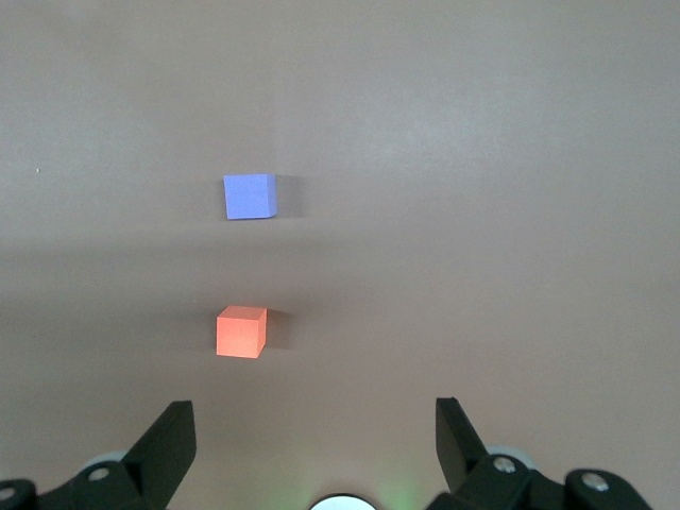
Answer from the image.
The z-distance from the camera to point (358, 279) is 64 cm.
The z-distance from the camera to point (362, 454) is 71 cm.
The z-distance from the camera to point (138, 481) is 11 cm.
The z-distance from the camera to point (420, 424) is 69 cm.
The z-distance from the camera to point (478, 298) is 64 cm.
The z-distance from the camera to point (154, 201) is 63 cm.
